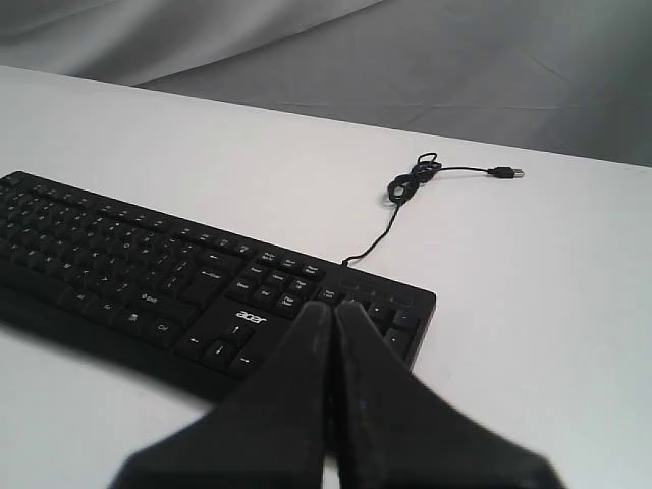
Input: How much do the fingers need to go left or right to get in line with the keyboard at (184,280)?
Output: I'd say 0.105 m left.
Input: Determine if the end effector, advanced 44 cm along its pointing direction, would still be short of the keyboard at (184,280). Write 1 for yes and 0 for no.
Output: 0
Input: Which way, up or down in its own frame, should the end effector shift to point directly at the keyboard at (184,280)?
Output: Shift down.
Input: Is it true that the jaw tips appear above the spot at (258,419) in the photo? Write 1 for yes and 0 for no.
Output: 1.
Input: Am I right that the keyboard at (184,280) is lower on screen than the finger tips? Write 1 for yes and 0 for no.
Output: 0.
